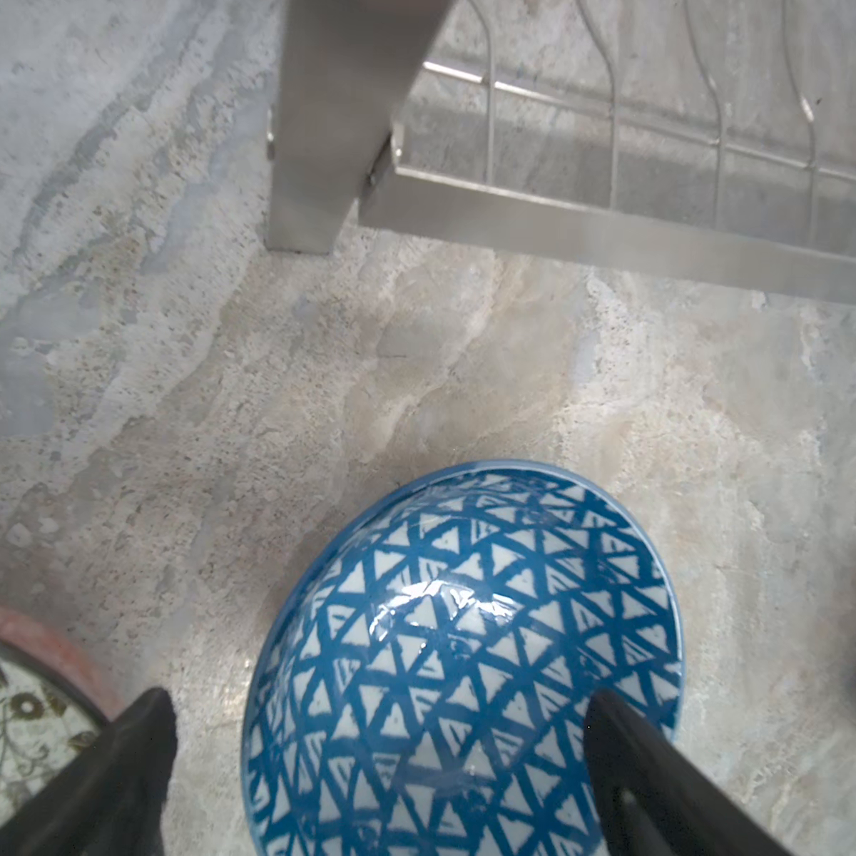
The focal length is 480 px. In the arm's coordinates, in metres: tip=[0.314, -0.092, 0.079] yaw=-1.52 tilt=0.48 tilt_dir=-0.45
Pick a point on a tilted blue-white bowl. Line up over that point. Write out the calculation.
Tilted blue-white bowl: pixel (458, 629)
Spot straight below the gripper: (337, 609)
Gap right in the image ≈ 0.043 m
Gap up in the image ≈ -0.014 m
Image right, in the arm's axes = (cos(yaw), sin(yaw)) = (cos(-1.52), sin(-1.52)) = (0.051, -0.999)
Image up, in the arm's axes = (-sin(yaw), cos(yaw)) = (0.999, 0.051)
Move = gap right × image right + gap up × image up = 0.043 × (0.051, -0.999) + (-0.014) × (0.999, 0.051) = (-0.012, -0.044) m
New position = tip + move = (0.314, -0.092) + (-0.012, -0.044) = (0.302, -0.136) m
Distance to move = √((-0.012)² + (-0.044)²) = 0.046 m
Lined up already (within 0.02 m)? 0.046 ≥ 0.02, so no
